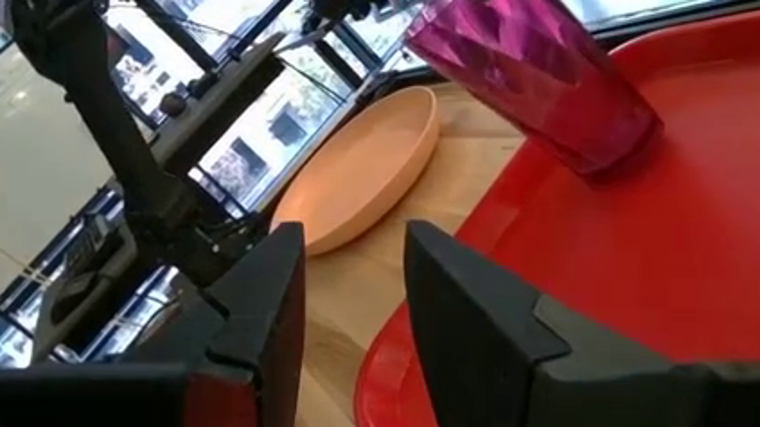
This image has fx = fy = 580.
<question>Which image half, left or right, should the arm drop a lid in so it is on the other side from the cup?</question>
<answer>Left.</answer>
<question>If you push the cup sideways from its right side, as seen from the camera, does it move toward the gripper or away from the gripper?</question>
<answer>Toward the gripper.</answer>
